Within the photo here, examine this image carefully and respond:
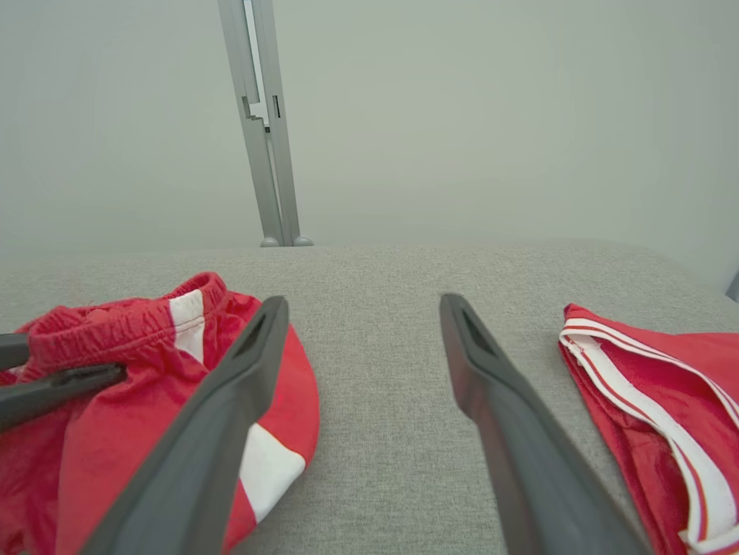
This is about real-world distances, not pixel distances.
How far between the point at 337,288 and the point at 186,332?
0.18 meters

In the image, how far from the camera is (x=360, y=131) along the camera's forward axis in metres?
0.66

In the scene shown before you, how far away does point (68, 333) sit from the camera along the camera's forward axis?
0.17 metres

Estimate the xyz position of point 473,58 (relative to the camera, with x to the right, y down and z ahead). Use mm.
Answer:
(163, -345, 602)

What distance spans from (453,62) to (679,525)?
624mm

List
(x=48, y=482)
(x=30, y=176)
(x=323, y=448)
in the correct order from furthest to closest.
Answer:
(x=30, y=176)
(x=323, y=448)
(x=48, y=482)

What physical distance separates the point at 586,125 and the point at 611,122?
4.1cm

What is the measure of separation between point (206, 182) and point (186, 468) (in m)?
0.73

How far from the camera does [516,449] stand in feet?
0.22

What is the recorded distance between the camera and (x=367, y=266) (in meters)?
0.41

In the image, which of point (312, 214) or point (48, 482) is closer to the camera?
point (48, 482)

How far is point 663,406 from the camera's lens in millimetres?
232

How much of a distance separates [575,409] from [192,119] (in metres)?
0.69

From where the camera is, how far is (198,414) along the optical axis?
6.9 cm

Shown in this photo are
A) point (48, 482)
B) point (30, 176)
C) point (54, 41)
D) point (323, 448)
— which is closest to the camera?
point (48, 482)

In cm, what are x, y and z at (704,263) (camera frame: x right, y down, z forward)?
(68.5, -2.9, 79.3)

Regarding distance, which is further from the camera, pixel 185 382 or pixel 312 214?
pixel 312 214

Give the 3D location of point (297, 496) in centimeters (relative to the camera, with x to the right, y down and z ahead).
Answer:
(-3.9, 11.8, 20.2)

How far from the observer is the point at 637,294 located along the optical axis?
1.193 feet

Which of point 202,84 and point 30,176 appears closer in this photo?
point 202,84

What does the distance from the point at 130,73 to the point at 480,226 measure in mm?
675

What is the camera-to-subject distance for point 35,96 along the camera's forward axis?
0.61m

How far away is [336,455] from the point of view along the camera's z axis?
220mm
